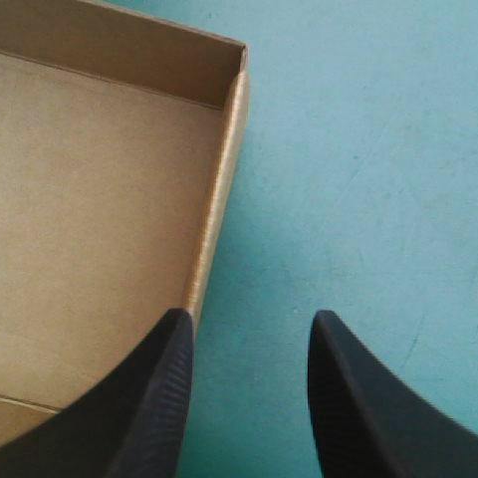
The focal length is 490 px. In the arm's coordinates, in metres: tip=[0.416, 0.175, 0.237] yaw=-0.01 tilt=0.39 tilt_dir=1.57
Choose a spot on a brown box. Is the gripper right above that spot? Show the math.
Brown box: pixel (85, 119)
Where the gripper would land: (247, 282)
Error right in the picture ≈ -0.089 m
Error up in the picture ≈ 0.087 m
Picture right, in the arm's axes = (cos(yaw), sin(yaw)) = (cos(-0.01), sin(-0.01)) = (1.000, -0.010)
Picture up, in the arm's axes = (-sin(yaw), cos(yaw)) = (0.010, 1.000)
Move = error right · picture right + error up · picture up = -0.089 · (1.000, -0.010) + 0.087 · (0.010, 1.000) = (-0.088, 0.088) m
Target = tip + move = (0.416, 0.175) + (-0.088, 0.088) = (0.328, 0.263) m
Length of the move = √((-0.088)² + 0.088²) = 0.124 m
Lined up (within 0.02 m)? 0.124 ≥ 0.02, so no
